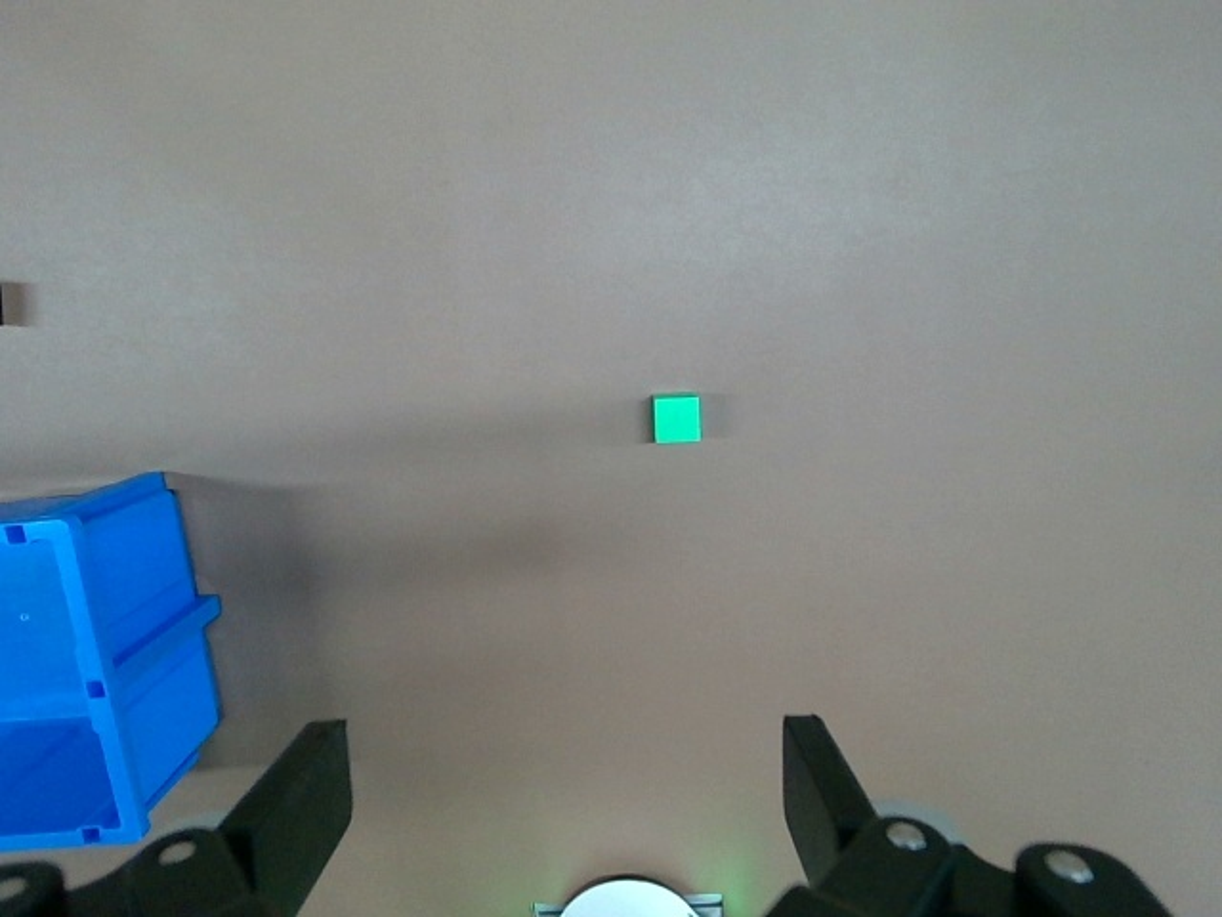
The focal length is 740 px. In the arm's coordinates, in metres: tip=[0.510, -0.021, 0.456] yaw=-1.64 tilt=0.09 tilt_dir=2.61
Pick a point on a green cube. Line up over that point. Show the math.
Green cube: at (676, 411)
Where the gripper would land: (620, 423)
Offset right in the picture ≈ 0.046 m
Offset up in the picture ≈ 0.013 m
Picture right, in the arm's axes = (cos(yaw), sin(yaw)) = (cos(-1.64), sin(-1.64)) = (-0.069, -0.998)
Picture up, in the arm's axes = (-sin(yaw), cos(yaw)) = (0.998, -0.069)
Move = offset right * picture right + offset up * picture up = 0.046 * (-0.069, -0.998) + 0.013 * (0.998, -0.069) = (0.010, -0.047) m
Goal = tip + move = (0.510, -0.021) + (0.010, -0.047) = (0.520, -0.068) m
Distance to move = sqrt(0.010^2 + (-0.047)^2) = 0.048 m
Lined up before moving (within 0.02 m)? 0.048 >= 0.02, so no
